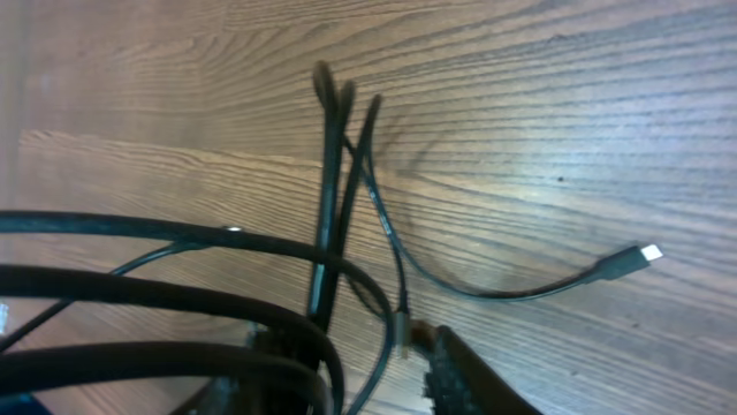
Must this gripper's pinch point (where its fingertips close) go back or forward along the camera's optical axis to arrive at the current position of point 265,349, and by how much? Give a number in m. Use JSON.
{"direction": "back", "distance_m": 0.017}

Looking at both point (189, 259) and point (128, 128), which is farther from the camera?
point (128, 128)

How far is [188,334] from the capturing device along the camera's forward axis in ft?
1.350

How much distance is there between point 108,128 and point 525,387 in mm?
570

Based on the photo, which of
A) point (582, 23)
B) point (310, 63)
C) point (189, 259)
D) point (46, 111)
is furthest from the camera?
point (46, 111)

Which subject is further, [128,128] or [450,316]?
[128,128]

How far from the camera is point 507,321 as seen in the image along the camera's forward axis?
0.800 ft

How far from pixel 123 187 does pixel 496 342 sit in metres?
0.480

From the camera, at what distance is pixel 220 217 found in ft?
1.266

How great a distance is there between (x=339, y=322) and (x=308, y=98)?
19.4 cm

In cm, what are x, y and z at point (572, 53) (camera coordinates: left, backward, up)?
(-12.7, -22.7, 9.3)

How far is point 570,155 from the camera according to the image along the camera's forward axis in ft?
0.745

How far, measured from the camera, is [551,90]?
0.765 feet

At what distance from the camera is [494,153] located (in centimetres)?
25.0

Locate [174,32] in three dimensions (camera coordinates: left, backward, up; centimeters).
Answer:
(22.3, -43.2, 20.1)

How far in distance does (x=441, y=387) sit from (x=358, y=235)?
8.61 inches

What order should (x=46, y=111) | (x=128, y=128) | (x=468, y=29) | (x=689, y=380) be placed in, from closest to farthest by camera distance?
(x=689, y=380)
(x=468, y=29)
(x=128, y=128)
(x=46, y=111)

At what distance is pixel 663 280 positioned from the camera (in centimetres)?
20.3

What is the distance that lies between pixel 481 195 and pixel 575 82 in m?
0.088

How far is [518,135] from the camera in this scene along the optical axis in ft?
0.794

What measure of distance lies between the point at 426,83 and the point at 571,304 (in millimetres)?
177

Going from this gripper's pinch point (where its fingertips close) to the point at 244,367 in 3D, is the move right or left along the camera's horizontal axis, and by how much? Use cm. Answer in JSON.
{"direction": "left", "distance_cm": 2.1}

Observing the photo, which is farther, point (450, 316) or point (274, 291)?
point (274, 291)

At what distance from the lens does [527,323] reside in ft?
0.779

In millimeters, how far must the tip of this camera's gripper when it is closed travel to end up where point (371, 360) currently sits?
218

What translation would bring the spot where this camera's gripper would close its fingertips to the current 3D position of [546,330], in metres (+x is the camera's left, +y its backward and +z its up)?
(-0.113, -0.137, -0.043)

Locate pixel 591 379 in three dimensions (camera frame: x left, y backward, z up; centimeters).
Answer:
(-13.4, -22.0, -10.3)
